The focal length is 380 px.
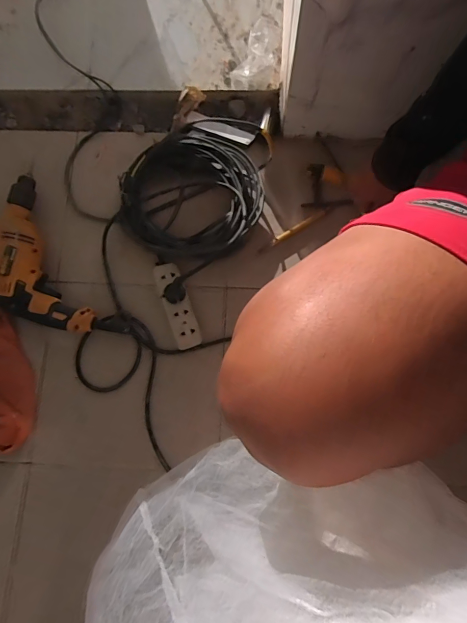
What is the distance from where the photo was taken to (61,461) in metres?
0.589

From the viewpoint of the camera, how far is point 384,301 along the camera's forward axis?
223 millimetres

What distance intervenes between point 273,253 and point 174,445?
1.164 feet

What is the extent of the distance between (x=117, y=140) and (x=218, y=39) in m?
0.272

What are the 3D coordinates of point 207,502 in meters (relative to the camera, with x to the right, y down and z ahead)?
(-0.023, 0.170, 0.337)

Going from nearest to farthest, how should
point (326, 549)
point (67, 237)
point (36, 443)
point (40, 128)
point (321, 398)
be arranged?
point (321, 398)
point (326, 549)
point (36, 443)
point (67, 237)
point (40, 128)

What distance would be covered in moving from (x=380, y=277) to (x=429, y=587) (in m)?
0.173

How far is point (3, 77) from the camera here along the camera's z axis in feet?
2.333

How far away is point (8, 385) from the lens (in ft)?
1.960

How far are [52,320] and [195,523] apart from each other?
0.412 meters

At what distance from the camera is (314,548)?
0.832ft

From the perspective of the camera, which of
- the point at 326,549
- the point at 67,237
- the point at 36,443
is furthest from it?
the point at 67,237

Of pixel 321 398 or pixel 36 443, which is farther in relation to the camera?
pixel 36 443

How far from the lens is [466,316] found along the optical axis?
0.233 metres

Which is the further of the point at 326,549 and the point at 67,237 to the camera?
the point at 67,237

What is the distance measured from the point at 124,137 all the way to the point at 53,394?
18.87 inches

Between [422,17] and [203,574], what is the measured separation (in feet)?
2.127

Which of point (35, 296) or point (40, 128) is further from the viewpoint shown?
point (40, 128)

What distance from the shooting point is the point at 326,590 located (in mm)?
210

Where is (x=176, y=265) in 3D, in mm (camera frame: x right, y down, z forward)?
(-96, -77, 638)

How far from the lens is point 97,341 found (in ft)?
2.001

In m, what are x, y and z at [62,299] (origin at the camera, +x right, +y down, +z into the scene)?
(-0.290, -0.021, 0.645)

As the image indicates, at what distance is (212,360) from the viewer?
0.611 m
